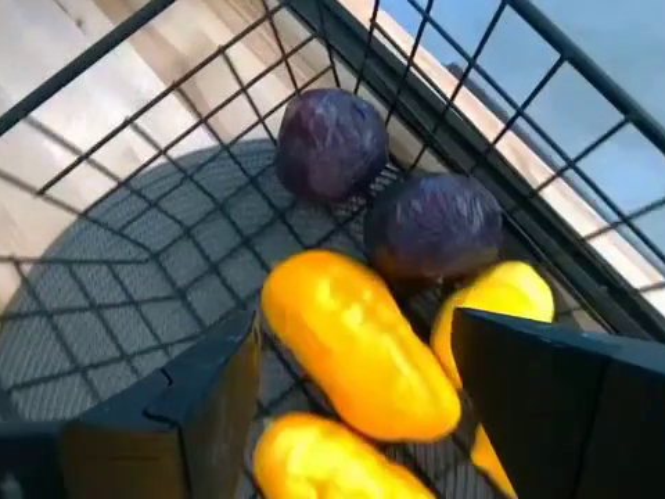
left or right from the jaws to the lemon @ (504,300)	Right
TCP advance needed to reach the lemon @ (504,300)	3.7 inches
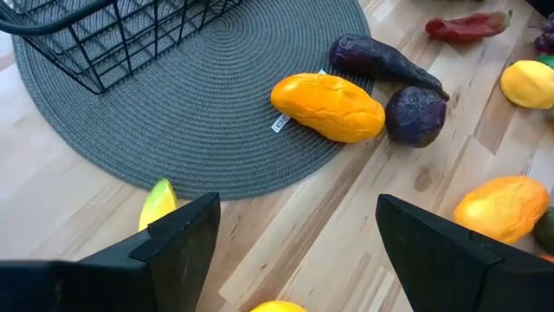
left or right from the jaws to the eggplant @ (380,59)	Right
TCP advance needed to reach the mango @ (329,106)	6.3 inches
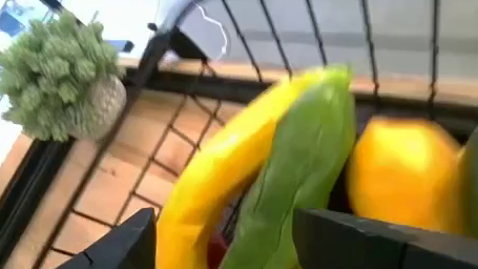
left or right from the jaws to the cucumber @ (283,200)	Right
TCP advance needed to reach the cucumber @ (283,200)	1.6 inches
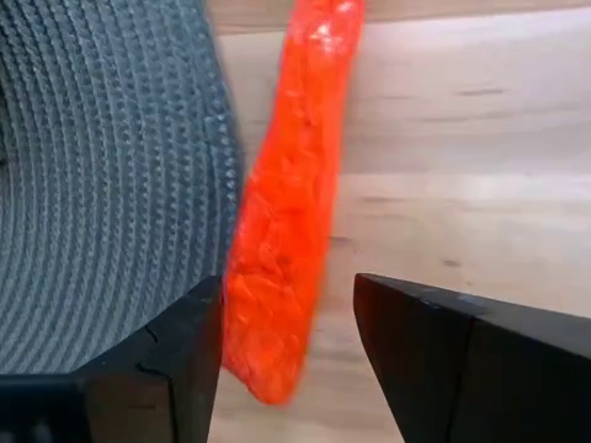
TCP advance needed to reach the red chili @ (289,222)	0.3 inches
